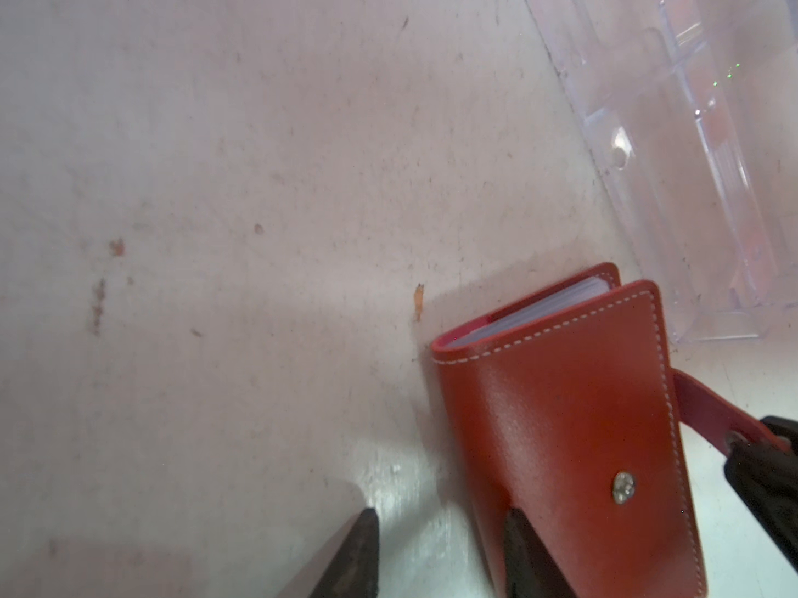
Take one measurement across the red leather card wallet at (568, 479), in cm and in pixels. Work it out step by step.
Actual size ≈ 8.6 cm
Opposite edges: (476, 520), (733, 407)
Size in the image = √((733 − 476)² + (520 − 407)²) = 281 px
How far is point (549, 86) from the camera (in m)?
0.125
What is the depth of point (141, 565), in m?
0.074
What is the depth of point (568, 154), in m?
0.130
